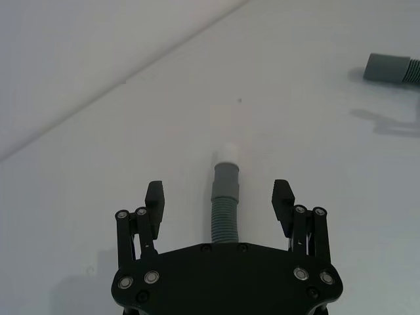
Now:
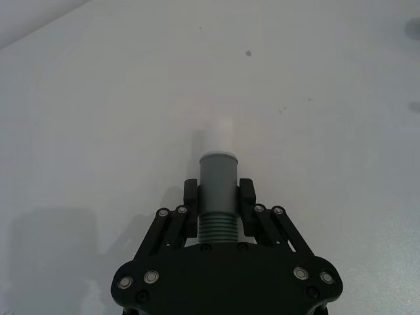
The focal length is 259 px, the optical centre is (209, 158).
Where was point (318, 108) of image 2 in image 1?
[288, 134]
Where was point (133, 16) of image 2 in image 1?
[162, 81]
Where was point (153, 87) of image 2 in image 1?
[176, 128]
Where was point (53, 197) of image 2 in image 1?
[113, 201]
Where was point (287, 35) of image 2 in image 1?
[268, 86]
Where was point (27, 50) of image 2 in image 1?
[93, 109]
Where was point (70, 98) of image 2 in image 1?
[122, 139]
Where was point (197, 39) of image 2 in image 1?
[206, 93]
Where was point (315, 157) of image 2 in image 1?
[284, 166]
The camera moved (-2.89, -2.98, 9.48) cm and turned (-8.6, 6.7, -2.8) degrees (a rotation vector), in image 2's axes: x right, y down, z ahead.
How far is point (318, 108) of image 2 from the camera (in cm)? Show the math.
In image 1: (288, 134)
Lens distortion: small
Without the rotation = (288, 134) rotated by (8.6, -6.7, 2.8) degrees = (259, 98)
Parallax in x = 259 - 318 = -59 px
Pixels from centre = 259 - 209 = 50 px
Depth = (focal length * move right - pixels from centre * move ahead) / parallax = (259 * (-2.89) - 50 * 9.48) / (-59) = (-748.51 - 474) / (-59) = -1222.51 / (-59) = 20.7 cm
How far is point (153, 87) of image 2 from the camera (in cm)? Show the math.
In image 1: (176, 128)
Lens distortion: small
Without the rotation = (176, 128) rotated by (8.6, -6.7, 2.8) degrees = (146, 84)
Parallax in x = 146 - 153 = -7 px, too small to triangulate
Depth: about 23.4 cm
